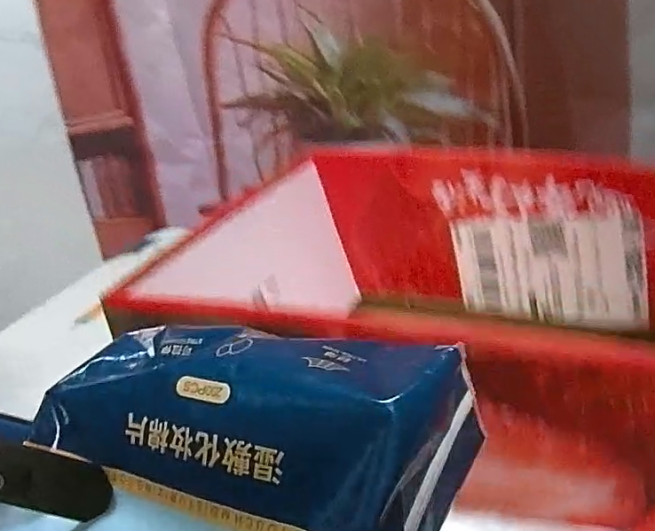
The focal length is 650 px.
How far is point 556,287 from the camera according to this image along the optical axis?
17.17 inches

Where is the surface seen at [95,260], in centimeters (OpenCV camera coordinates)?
(-45.8, -2.4, 126.6)

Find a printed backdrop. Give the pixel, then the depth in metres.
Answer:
(375, 85), 0.739 metres

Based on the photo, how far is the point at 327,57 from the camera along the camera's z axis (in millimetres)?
754

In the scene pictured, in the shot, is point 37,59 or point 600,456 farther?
point 37,59

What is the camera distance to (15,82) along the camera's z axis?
1.14 metres

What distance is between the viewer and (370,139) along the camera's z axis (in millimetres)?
774

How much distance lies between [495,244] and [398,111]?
33.6 cm

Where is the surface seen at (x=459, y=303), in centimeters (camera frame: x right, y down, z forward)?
(9.6, 2.6, 47.8)

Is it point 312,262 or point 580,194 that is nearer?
point 580,194

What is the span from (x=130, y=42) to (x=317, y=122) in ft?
1.06

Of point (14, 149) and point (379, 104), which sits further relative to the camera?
point (14, 149)

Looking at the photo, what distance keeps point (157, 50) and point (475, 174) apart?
60.6cm

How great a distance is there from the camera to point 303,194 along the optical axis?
0.47m

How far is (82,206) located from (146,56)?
33.6 cm

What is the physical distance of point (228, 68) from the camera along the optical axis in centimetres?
83.5

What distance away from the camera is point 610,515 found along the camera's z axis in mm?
226

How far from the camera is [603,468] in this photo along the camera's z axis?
21.9 centimetres
